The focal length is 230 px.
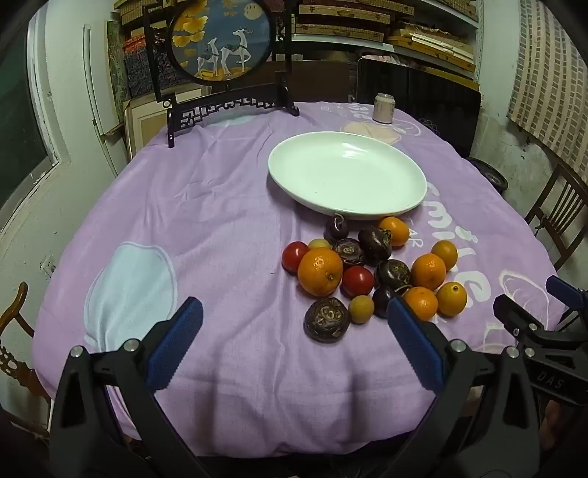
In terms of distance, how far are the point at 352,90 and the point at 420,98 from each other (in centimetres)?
43.8

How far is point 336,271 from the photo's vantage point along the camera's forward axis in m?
0.199

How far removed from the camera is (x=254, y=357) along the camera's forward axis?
165mm

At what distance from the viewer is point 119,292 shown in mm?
192

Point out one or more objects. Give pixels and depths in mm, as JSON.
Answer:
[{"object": "white oval plate", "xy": [347, 173], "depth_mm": 362}, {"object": "largest", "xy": [320, 271], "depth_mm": 194}, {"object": "small can", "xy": [384, 107], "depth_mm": 558}]

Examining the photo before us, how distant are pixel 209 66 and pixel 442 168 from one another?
62.9cm

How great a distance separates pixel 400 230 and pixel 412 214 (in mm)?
83

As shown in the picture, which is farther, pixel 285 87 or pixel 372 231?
pixel 285 87

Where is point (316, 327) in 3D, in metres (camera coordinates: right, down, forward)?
(0.019, 0.077, 0.174)

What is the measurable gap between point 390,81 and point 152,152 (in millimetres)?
1266

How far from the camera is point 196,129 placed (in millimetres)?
538

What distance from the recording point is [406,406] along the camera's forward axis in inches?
4.95

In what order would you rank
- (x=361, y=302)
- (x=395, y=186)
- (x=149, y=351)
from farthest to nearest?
1. (x=395, y=186)
2. (x=361, y=302)
3. (x=149, y=351)

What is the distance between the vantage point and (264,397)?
0.139m

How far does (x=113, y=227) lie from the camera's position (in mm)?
276

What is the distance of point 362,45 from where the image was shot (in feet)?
3.148

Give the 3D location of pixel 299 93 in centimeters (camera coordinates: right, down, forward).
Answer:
(3.1, -81.7, 113.6)

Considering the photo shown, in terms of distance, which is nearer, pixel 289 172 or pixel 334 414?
pixel 334 414
